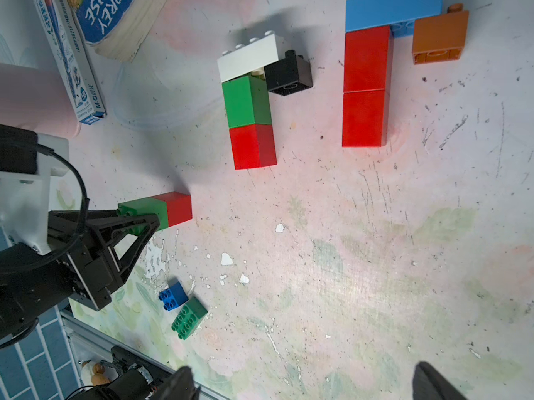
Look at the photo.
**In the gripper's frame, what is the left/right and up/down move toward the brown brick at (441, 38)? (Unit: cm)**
right by 9.5 centimeters, up by 11.5 centimeters

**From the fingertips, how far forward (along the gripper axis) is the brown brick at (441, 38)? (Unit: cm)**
14.7 centimeters

